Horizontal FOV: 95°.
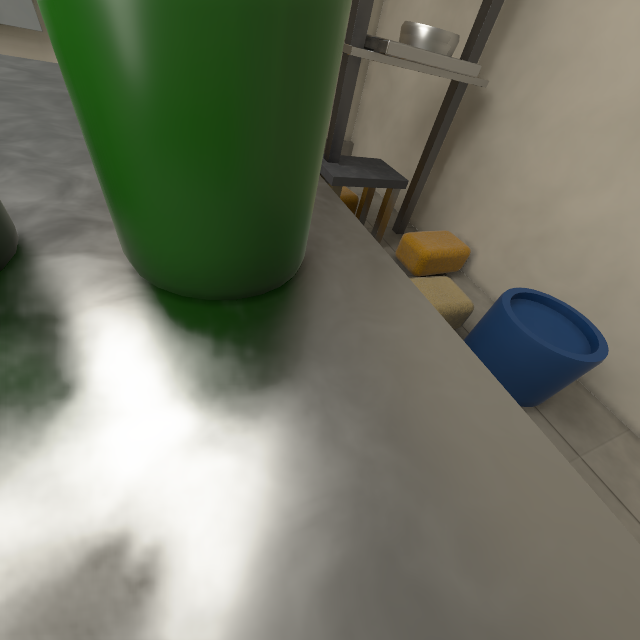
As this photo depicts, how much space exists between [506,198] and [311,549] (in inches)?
82.42

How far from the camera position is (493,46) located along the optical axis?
1.662 m

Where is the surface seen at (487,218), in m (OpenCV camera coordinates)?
(1.057, -0.640, 1.834)

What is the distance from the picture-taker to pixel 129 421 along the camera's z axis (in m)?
0.148

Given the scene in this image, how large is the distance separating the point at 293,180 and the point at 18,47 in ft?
5.988

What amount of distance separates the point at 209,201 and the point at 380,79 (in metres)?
3.220

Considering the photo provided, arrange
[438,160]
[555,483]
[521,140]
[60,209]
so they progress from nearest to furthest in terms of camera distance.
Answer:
[555,483] < [60,209] < [521,140] < [438,160]

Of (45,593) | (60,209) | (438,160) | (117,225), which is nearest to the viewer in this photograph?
(45,593)

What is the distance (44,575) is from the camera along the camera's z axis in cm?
10.6

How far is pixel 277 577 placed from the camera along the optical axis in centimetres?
11.7

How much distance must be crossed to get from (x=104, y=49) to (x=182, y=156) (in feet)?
0.145

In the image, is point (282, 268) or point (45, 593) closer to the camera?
point (45, 593)

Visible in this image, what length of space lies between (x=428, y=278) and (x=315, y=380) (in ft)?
4.906

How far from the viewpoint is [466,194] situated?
6.385 ft

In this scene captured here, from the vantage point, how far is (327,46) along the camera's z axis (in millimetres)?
146

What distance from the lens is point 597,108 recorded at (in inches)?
50.94

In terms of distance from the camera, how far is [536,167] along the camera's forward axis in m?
1.545

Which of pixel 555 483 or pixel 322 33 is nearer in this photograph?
pixel 322 33

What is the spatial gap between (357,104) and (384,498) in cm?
355.4

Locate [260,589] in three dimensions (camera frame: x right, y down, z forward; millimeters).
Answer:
(-23, 106, 114)

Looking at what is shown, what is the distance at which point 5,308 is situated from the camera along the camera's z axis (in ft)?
0.589

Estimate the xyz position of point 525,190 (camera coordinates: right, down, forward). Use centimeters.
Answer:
(113.8, -71.7, 161.0)
